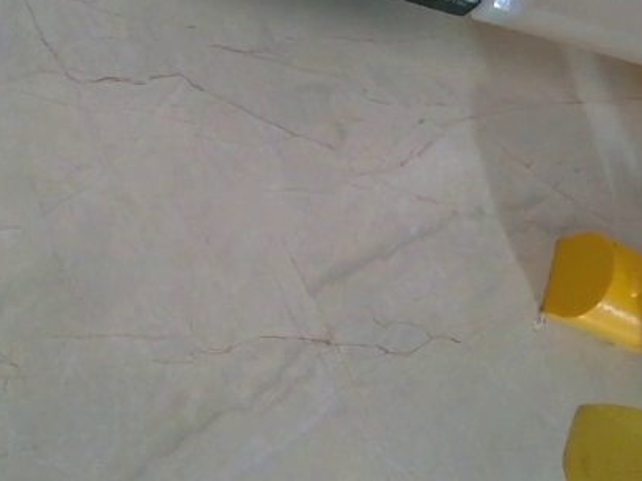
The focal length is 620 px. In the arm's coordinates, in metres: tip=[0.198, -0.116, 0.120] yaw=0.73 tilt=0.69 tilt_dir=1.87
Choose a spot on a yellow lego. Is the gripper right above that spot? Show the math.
Yellow lego: at (608, 290)
Where the gripper would land: (143, 374)
Offset right in the image ≈ 0.153 m
Offset up in the image ≈ 0.025 m
Image right, in the arm's axes = (cos(yaw), sin(yaw)) = (cos(0.73), sin(0.73)) = (0.745, 0.667)
Image up, in the arm's axes = (-sin(yaw), cos(yaw)) = (-0.667, 0.745)
Move = offset right × image right + offset up × image up = 0.153 × (0.745, 0.667) + 0.025 × (-0.667, 0.745) = (0.097, 0.121) m
Goal = tip + move = (0.198, -0.116) + (0.097, 0.121) = (0.295, 0.005) m
Distance to move = √(0.097² + 0.121²) = 0.155 m
Lined up (within 0.02 m)? 0.155 ≥ 0.02, so no
